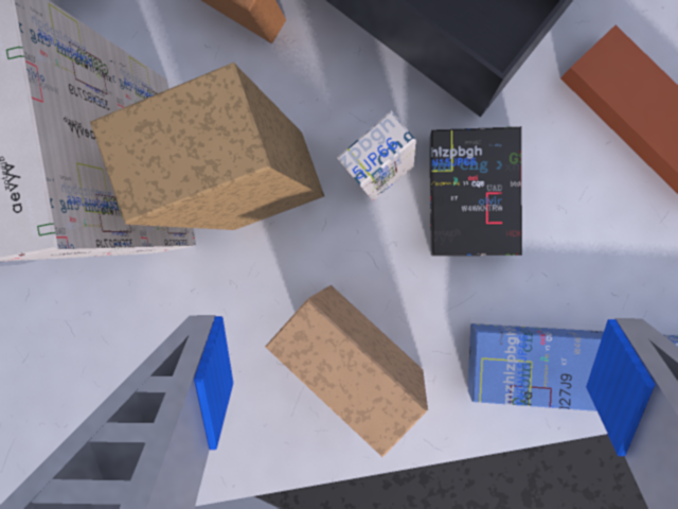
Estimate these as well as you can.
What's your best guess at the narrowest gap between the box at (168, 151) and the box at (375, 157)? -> Around 0.017 meters
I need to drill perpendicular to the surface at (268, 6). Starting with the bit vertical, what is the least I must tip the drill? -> Around 90 degrees
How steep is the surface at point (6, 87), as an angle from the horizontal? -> Around 0 degrees
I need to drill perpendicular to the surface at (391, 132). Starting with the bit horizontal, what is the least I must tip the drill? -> Around 90 degrees
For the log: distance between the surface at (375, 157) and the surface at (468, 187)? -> Around 0.066 meters
